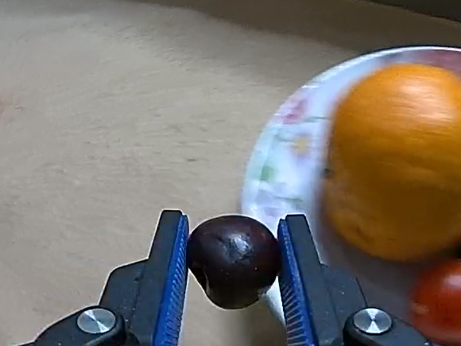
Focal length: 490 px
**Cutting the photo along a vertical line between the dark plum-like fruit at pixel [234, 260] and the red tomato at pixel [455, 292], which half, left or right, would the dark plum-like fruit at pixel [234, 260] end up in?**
left

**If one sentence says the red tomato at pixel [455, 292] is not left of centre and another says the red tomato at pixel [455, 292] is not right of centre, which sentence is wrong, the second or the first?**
the second

